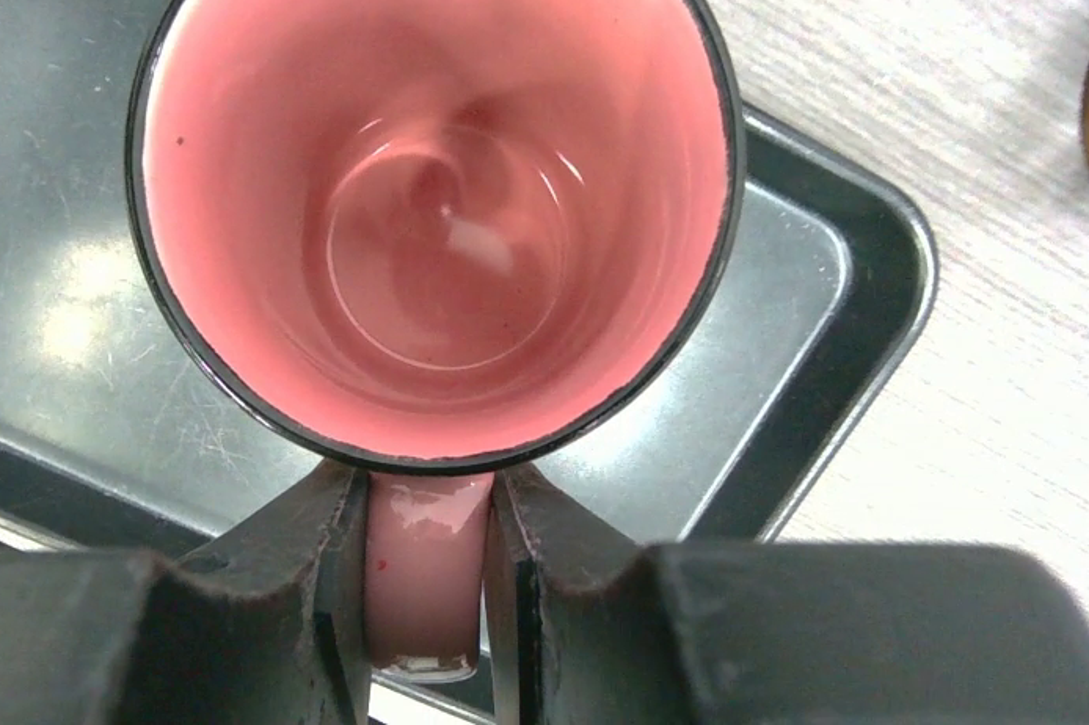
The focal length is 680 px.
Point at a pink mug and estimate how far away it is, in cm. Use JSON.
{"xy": [437, 148], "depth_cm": 14.5}
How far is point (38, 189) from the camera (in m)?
0.233
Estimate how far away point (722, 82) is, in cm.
9.0
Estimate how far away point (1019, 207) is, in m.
0.230
